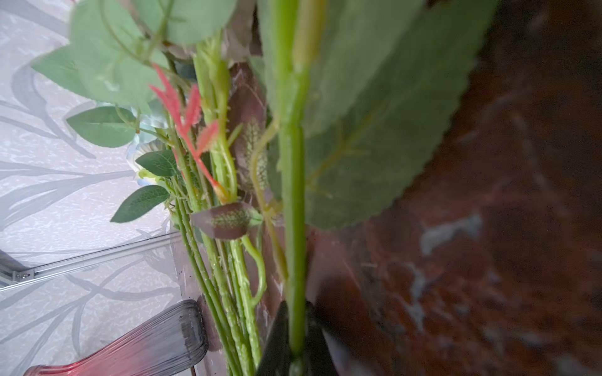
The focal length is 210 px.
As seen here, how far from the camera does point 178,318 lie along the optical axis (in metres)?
0.372

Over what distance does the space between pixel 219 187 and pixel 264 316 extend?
8.4cm

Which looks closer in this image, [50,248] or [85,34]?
[85,34]

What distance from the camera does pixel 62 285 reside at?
645 millimetres

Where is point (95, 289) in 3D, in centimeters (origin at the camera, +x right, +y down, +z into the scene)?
(-62.9, 29.9, 67.3)

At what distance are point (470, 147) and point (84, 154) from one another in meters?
0.563

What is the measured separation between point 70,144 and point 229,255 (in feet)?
1.448

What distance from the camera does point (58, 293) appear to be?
0.633 m

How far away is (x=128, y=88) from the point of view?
86 millimetres

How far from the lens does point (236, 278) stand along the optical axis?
0.434 ft

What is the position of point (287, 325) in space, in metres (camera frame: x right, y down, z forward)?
(-0.002, 0.046, 0.077)

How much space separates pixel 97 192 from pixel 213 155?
581mm

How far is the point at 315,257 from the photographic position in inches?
3.50

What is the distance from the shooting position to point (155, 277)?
75.7 centimetres

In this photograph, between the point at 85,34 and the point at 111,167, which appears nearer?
the point at 85,34

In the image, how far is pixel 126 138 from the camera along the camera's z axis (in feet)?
0.518

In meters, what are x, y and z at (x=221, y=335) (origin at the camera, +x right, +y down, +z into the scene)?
(-0.048, 0.093, 0.144)

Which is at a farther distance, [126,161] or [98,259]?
[98,259]

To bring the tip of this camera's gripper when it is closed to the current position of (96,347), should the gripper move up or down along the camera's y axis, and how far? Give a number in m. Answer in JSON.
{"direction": "down", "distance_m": 0.382}

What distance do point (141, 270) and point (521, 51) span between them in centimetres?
96.1

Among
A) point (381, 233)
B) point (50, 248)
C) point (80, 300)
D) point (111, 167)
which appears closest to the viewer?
point (381, 233)

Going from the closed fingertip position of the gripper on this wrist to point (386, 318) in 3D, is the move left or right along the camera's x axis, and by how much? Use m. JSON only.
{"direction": "right", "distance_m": 0.030}

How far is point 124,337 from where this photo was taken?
0.346 meters

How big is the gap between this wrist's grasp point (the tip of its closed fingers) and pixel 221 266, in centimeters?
6.9

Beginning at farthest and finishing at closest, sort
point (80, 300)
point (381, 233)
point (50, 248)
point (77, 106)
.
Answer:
point (80, 300) → point (50, 248) → point (77, 106) → point (381, 233)

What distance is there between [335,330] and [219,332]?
9.7cm

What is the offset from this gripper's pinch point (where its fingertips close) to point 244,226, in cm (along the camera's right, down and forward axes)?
(-2.1, -3.5, 0.0)
